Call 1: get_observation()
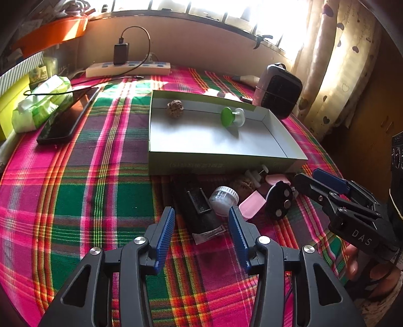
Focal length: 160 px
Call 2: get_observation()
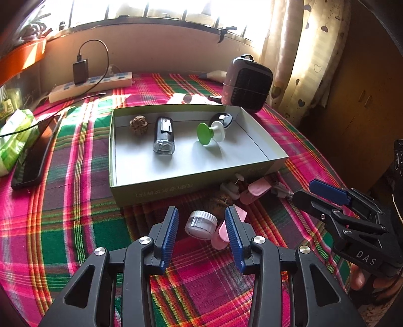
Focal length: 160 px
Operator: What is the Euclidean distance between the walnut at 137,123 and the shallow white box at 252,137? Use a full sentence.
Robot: Going straight from the walnut at 137,123 to the shallow white box at 252,137 covers 20.2cm.
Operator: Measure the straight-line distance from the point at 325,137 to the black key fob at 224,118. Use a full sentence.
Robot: The 3D distance between the point at 325,137 and the black key fob at 224,118 comes to 96.2cm.
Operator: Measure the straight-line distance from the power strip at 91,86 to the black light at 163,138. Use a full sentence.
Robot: The Euclidean distance from the power strip at 91,86 to the black light at 163,138 measures 30.5cm.
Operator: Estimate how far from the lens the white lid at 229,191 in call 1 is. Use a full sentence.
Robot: From the lens, the white lid at 229,191 in call 1 is about 14.3cm away.
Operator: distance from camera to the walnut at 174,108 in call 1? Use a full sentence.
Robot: As far as I can tell, the walnut at 174,108 in call 1 is 21.9cm from the camera.
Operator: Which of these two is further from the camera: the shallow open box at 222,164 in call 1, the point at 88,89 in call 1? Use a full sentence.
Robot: Looking at the shallow open box at 222,164 in call 1 and the point at 88,89 in call 1, the one further back is the point at 88,89 in call 1.
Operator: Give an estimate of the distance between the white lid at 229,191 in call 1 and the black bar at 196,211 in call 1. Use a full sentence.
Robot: The white lid at 229,191 in call 1 and the black bar at 196,211 in call 1 sit about 3.7cm from each other.
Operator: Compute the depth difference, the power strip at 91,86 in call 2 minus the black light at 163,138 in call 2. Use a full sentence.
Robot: Relative to the black light at 163,138 in call 2, the power strip at 91,86 in call 2 is further back by 8.7cm.
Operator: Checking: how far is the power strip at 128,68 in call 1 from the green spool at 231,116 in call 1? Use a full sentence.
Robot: The direct distance between the power strip at 128,68 in call 1 and the green spool at 231,116 in call 1 works out to 32.1cm.
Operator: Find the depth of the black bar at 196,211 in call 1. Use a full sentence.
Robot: Seen from the camera, the black bar at 196,211 in call 1 lies at a depth of 12.9cm.
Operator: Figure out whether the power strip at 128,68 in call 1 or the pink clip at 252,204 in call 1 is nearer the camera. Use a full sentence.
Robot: From the camera's viewpoint, the closer of the pink clip at 252,204 in call 1 and the power strip at 128,68 in call 1 is the pink clip.
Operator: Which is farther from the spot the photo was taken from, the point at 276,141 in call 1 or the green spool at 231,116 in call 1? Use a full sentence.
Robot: Comparing how far the point at 276,141 in call 1 and the green spool at 231,116 in call 1 are from the camera, the farther is the point at 276,141 in call 1.
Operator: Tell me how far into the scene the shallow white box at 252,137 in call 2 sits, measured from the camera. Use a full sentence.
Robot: Seen from the camera, the shallow white box at 252,137 in call 2 lies at a depth of 27.9cm.
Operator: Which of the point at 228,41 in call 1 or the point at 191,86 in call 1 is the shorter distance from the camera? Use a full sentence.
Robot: Of the point at 191,86 in call 1 and the point at 228,41 in call 1, the one nearer the lens is the point at 191,86 in call 1.
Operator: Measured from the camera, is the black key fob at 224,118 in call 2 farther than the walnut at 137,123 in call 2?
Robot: Yes.
